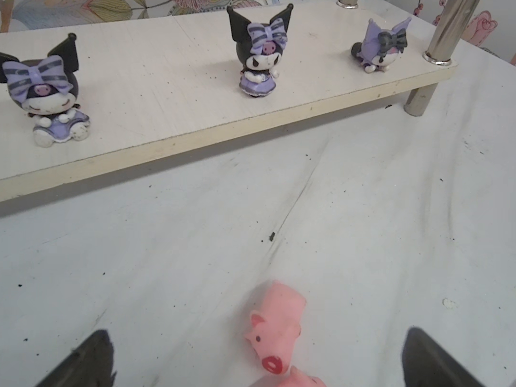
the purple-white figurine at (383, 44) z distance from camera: 29.7 centimeters
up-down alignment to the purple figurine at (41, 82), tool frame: Up: 4.4 centimeters
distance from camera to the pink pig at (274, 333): 18.2 centimeters
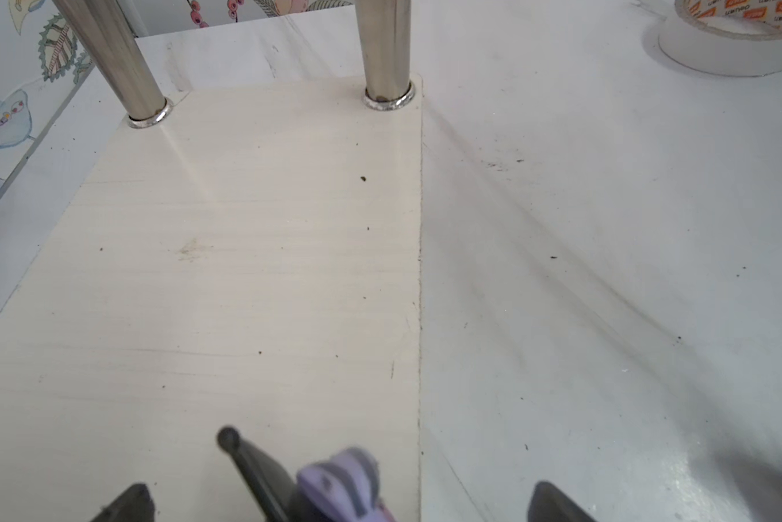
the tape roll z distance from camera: 26.7 centimeters
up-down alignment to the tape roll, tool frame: Up: 10.9 centimeters
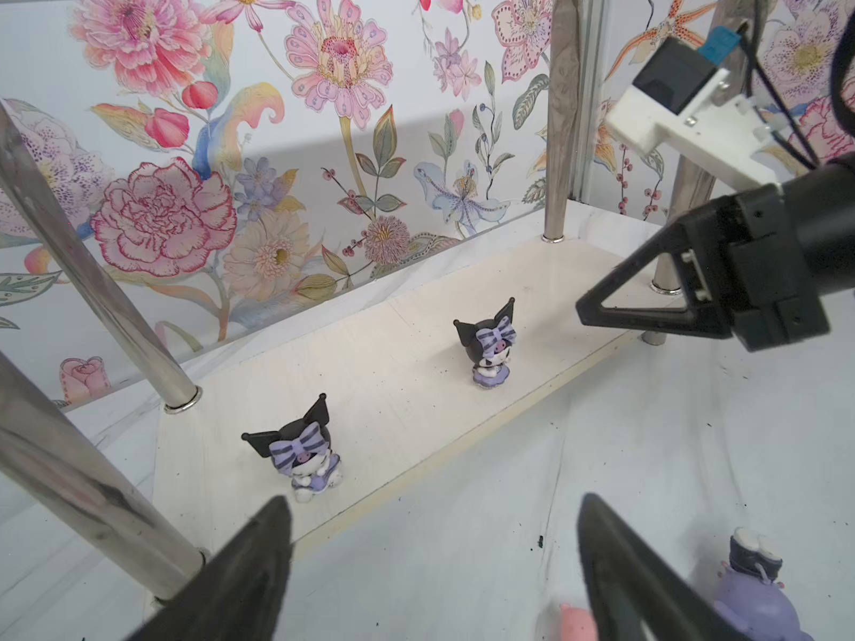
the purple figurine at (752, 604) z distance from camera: 20.2 centimeters
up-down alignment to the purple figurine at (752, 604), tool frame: Down: 14.1 centimeters
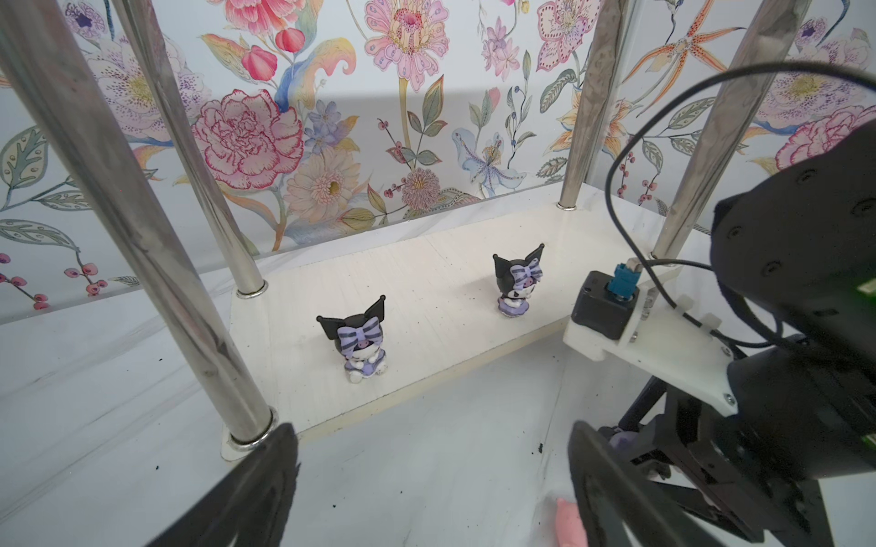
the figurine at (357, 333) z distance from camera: 22.1 centimeters
